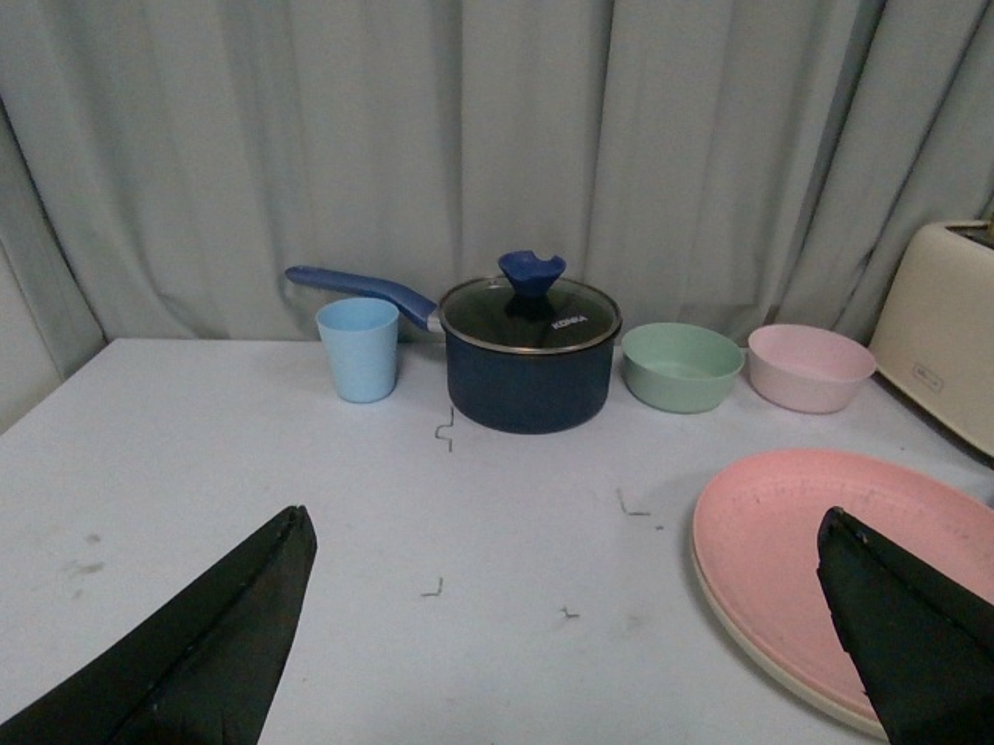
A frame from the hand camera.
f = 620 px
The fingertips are two hundred sixty millimetres off the work surface.
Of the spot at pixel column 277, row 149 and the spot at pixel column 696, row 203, the spot at pixel column 696, row 203 is lower.
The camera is three hundred thirty millimetres above the work surface.
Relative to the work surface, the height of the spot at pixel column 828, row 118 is two hundred fifty-four millimetres.
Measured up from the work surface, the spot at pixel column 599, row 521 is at zero millimetres.
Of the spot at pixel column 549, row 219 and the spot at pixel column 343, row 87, the spot at pixel column 549, row 219 is lower.
